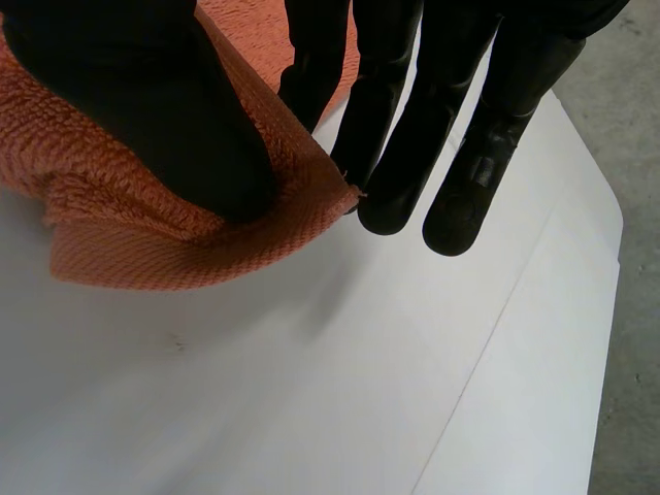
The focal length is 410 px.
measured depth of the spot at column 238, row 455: 0.134 meters.
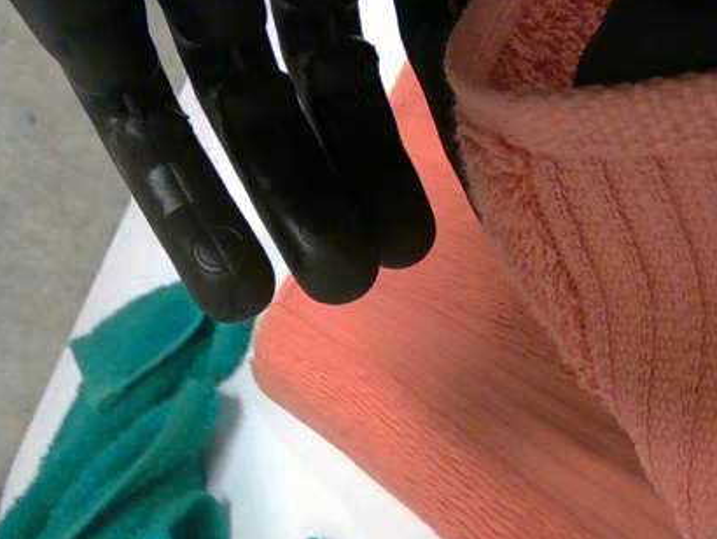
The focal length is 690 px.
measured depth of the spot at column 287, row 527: 0.262 meters.
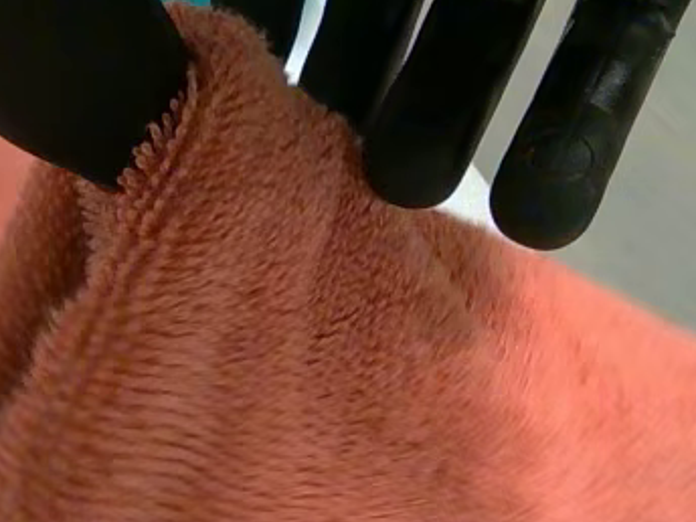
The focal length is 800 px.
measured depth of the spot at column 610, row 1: 0.115 meters.
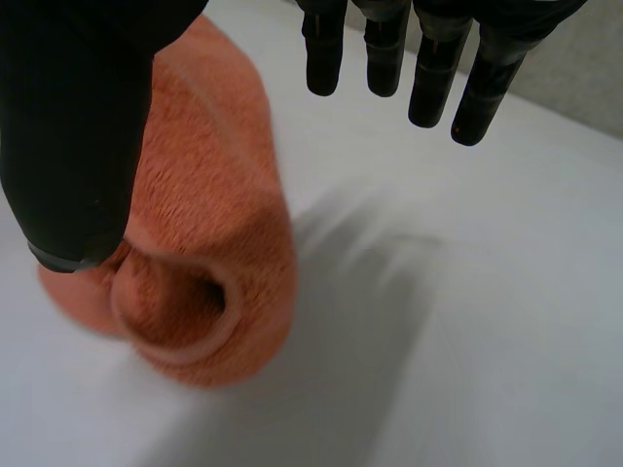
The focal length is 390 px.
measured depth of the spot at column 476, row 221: 0.294 meters.
